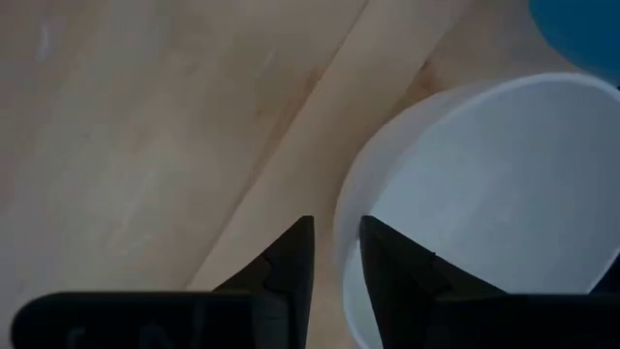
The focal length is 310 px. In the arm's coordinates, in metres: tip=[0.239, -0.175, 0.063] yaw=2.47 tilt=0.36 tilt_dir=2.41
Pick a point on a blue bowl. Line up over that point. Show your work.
Blue bowl: at (577, 23)
Spot straight below the gripper: (282, 165)
Offset right in the image: about 0.138 m
Offset up in the image: about 0.072 m
Image right, in the arm's axes = (cos(yaw), sin(yaw)) = (cos(2.47), sin(2.47)) = (-0.783, 0.622)
Image up, in the arm's axes = (-sin(yaw), cos(yaw)) = (-0.622, -0.783)
Move = offset right * image right + offset up * image up = 0.138 * (-0.783, 0.622) + 0.072 * (-0.622, -0.783) = (-0.153, 0.029) m
New position = tip + move = (0.239, -0.175) + (-0.153, 0.029) = (0.086, -0.146) m
Distance to move = sqrt((-0.153)^2 + 0.029^2) = 0.156 m
Lined up to begin with (within 0.02 m)? 0.156 >= 0.02, so no
